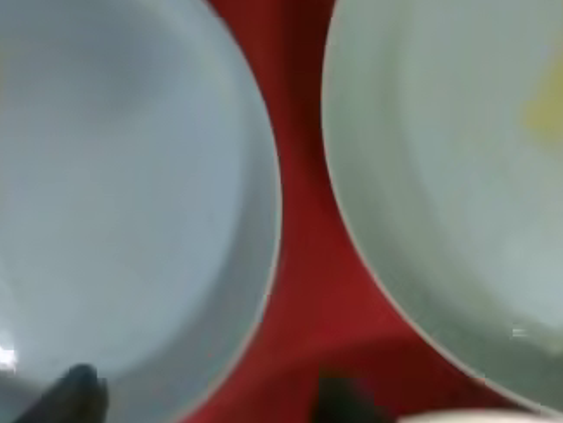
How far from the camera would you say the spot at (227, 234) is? That's 191 millimetres.
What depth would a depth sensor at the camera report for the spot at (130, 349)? Approximately 203 millimetres.
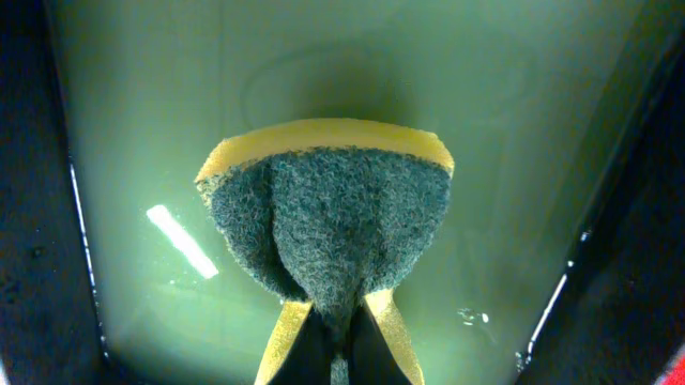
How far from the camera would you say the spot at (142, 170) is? That's 124 millimetres.
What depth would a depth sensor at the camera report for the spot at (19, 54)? Approximately 103 millimetres.
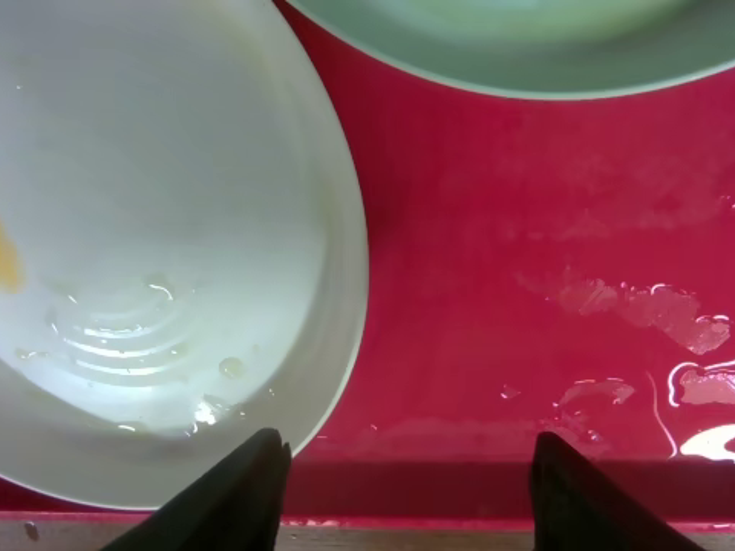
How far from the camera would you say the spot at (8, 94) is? That's 153 millimetres.
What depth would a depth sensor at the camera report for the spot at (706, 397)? Approximately 139 millimetres.
